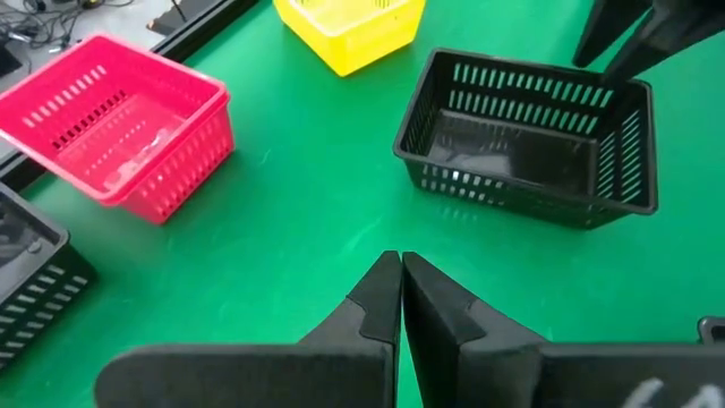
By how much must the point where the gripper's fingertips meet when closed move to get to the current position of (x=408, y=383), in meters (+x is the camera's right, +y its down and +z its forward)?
(0.015, 0.083, 0.103)

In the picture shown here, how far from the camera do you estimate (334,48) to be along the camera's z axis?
316 mm

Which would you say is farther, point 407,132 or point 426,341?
point 407,132

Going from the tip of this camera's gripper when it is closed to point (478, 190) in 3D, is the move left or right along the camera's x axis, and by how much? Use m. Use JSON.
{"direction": "right", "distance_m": 0.068}

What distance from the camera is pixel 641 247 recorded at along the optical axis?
0.245m

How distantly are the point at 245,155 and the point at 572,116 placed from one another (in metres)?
0.266

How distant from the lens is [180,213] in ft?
0.934

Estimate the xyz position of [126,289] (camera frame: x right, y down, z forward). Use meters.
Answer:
(-0.168, 0.057, 0.255)

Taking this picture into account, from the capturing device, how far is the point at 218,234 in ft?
0.898

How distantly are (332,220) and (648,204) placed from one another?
19.5 centimetres

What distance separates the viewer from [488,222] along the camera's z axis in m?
0.263

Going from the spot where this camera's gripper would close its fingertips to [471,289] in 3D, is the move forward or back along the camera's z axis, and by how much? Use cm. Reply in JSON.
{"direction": "forward", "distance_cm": 12.9}

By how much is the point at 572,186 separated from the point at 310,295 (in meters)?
0.205

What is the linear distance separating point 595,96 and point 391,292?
0.270 m

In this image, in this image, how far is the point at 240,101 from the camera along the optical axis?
13.66 inches

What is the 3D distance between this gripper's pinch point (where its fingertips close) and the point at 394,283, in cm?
2.7

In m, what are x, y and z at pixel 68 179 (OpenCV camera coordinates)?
(-0.190, -0.018, 0.232)

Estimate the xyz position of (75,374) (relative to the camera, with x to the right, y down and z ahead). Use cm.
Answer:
(-18.2, 10.5, 22.8)

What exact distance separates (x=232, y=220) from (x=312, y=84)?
0.156 meters

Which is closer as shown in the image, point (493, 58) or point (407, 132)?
point (407, 132)

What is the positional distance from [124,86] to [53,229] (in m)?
0.167

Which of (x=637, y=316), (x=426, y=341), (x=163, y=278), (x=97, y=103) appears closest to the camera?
(x=426, y=341)

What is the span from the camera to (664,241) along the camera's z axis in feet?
0.806

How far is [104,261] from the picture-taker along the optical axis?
268 millimetres

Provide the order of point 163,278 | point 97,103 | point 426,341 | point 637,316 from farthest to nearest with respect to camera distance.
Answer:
point 97,103 > point 163,278 > point 637,316 > point 426,341

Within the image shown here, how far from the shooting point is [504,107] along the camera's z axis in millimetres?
297

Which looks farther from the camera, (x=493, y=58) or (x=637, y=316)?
(x=493, y=58)
